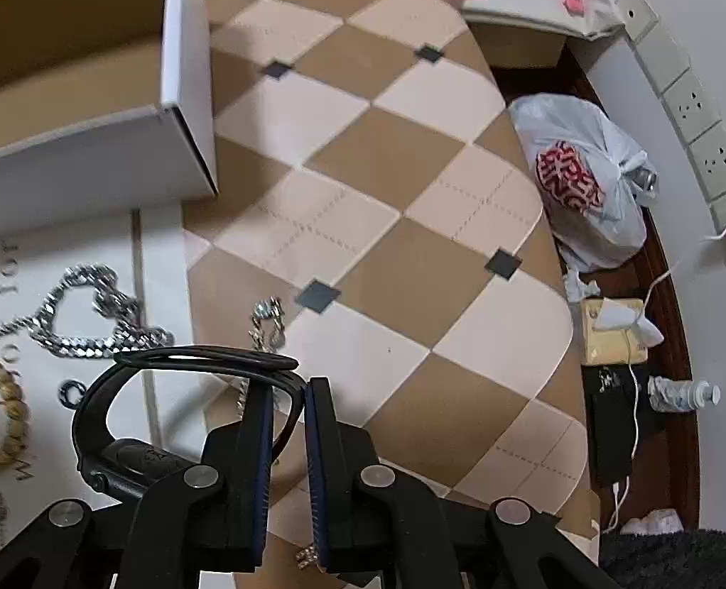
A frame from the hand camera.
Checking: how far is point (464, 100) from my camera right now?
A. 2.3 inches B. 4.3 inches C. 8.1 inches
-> C
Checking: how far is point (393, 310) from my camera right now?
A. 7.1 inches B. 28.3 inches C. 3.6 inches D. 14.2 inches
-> A
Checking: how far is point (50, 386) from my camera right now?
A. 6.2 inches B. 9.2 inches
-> A
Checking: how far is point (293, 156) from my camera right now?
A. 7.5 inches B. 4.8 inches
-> A
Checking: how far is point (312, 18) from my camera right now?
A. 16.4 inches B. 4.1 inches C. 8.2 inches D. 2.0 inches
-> C
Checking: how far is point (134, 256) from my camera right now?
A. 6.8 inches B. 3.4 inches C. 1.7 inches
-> A
